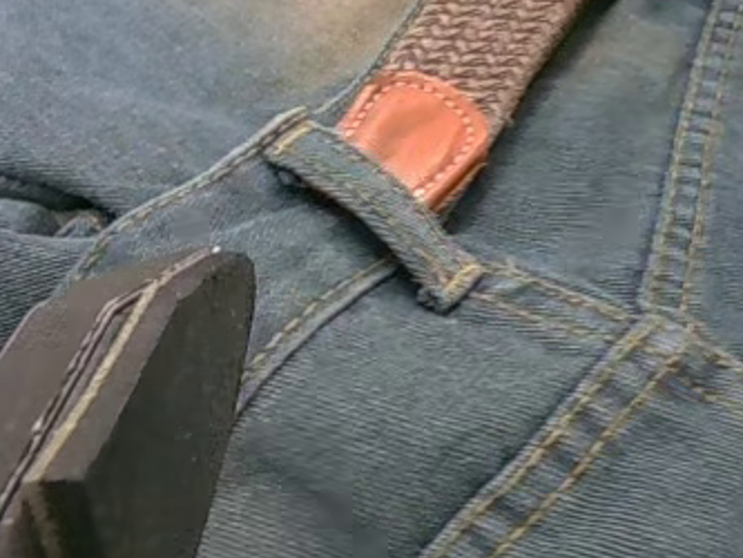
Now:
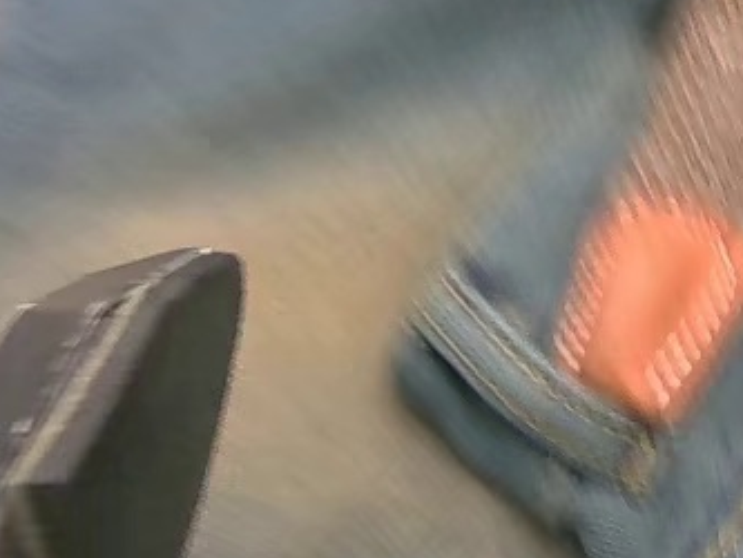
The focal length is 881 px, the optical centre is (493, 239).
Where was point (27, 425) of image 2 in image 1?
on the gripper
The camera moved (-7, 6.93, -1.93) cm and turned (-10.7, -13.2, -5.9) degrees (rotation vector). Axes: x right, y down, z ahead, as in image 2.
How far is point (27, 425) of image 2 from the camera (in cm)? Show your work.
Match in image 1: it moves with the camera, so can't triangulate
Depth by eye ≈ 5.2 cm
